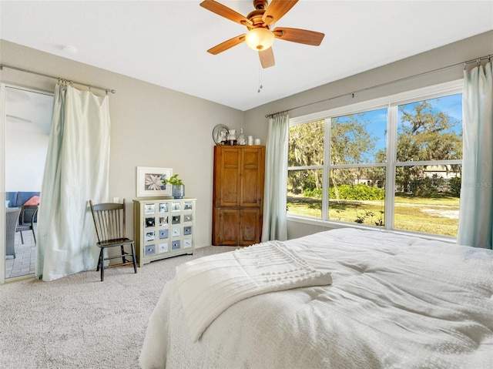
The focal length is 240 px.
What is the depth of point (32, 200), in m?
2.84
